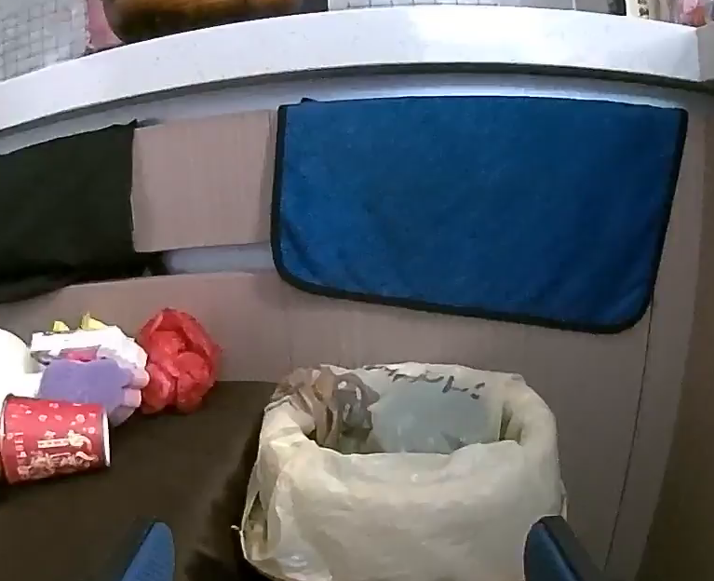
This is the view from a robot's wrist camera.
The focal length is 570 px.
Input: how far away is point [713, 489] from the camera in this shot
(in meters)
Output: Estimated at 0.437 meters.
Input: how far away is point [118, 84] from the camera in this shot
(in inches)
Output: 19.2 inches.
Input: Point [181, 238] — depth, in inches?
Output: I'd estimate 21.5 inches.
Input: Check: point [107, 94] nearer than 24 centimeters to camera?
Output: no
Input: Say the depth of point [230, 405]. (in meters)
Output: Roughly 0.520 meters.
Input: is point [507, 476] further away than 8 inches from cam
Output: yes
